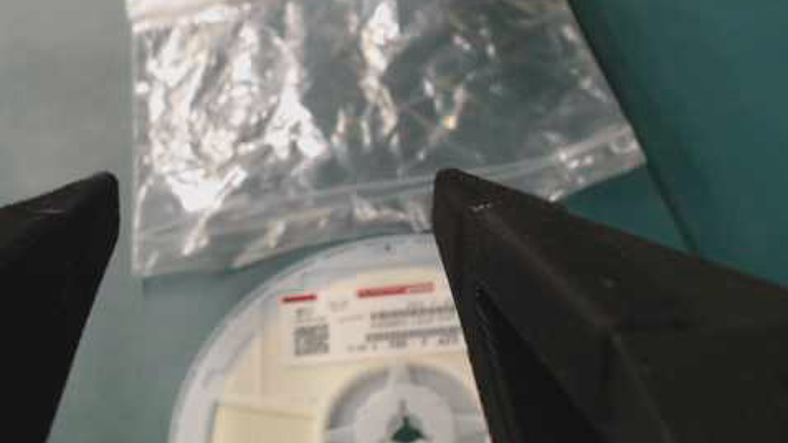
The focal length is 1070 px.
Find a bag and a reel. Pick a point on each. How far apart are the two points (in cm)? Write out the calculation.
Bag: at (360, 93), depth ≈ 49.8 cm
Reel: at (360, 405), depth ≈ 38.9 cm
Offset across the image ≈ 12.0 cm
Depth offset = 49.8 − 38.9 = 10.9 cm
Straight-line distance = √(offset across the image² + depth offset²) = √(12.0² + 10.9²) = 16.2 cm
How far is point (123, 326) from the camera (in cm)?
44.1
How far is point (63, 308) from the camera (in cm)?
13.5
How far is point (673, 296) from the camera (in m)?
0.093
